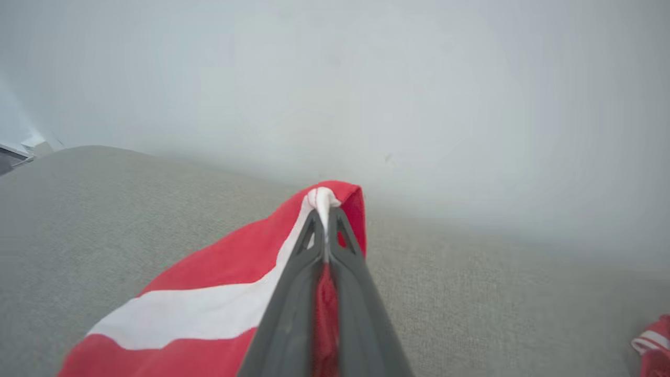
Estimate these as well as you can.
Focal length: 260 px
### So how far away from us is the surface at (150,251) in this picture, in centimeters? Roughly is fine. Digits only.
24

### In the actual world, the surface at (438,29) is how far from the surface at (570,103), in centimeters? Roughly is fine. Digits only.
17

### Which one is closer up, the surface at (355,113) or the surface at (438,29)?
surface at (438,29)

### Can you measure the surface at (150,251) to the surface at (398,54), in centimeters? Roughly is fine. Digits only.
35

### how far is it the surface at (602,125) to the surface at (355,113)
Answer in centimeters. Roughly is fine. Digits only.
30

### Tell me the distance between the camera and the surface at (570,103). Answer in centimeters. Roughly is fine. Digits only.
28

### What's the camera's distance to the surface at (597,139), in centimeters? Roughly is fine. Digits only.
29

